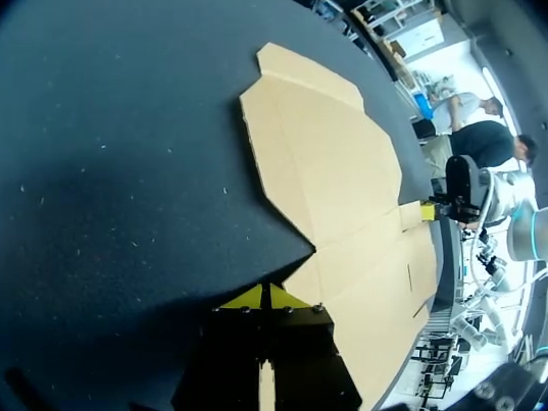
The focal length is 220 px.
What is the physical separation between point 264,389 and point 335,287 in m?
0.09

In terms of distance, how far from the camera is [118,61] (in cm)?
7.9

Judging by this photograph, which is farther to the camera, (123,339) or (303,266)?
(303,266)

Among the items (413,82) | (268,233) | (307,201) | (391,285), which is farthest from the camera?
(413,82)

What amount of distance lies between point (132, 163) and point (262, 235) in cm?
7.7

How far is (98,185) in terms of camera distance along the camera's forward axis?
0.07 metres

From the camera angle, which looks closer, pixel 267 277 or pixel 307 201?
pixel 267 277

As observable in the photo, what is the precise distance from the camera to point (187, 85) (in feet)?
0.35

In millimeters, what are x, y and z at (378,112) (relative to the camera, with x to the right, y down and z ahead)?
(184, -164, 323)

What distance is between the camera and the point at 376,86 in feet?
1.28

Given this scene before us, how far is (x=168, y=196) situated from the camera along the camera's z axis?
8.9 centimetres

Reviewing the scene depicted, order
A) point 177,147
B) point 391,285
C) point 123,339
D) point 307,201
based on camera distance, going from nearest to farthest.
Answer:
point 123,339 → point 177,147 → point 307,201 → point 391,285

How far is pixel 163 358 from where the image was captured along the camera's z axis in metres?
0.07

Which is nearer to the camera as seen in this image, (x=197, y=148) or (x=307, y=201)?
(x=197, y=148)

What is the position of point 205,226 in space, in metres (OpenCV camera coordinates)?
(-0.032, 0.010, 0.098)

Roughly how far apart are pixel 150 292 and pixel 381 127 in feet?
1.19

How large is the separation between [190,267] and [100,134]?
3.04 inches

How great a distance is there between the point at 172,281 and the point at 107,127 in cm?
7.9

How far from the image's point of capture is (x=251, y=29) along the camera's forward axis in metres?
0.16

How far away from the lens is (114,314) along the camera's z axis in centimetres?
6.1

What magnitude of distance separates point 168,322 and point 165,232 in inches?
1.61

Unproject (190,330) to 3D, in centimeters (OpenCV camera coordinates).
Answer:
(-3.7, 5.7, 8.0)

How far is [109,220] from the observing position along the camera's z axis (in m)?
0.07
